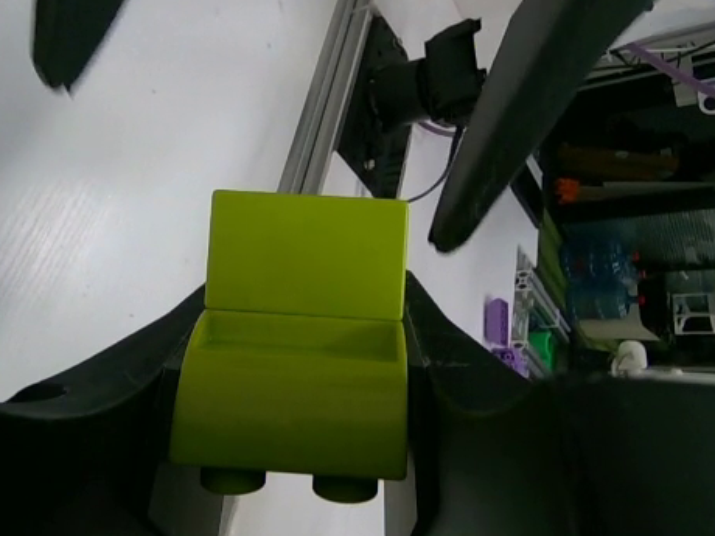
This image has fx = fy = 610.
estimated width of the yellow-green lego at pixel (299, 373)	3.3 centimetres
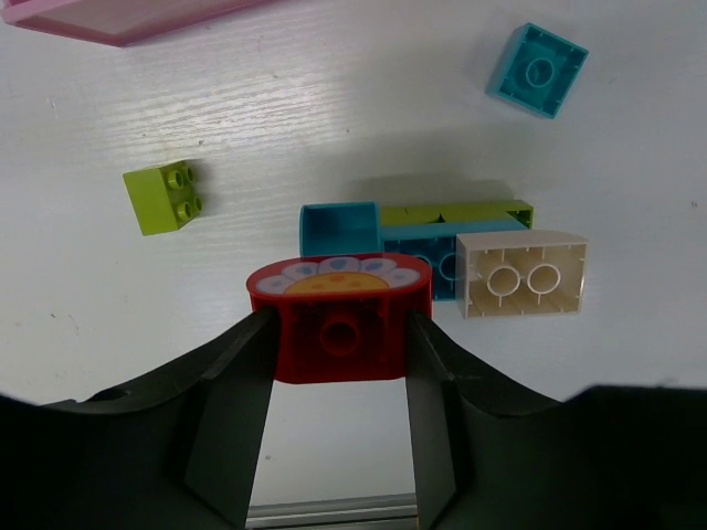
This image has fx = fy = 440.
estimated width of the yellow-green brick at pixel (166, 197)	3.3 centimetres
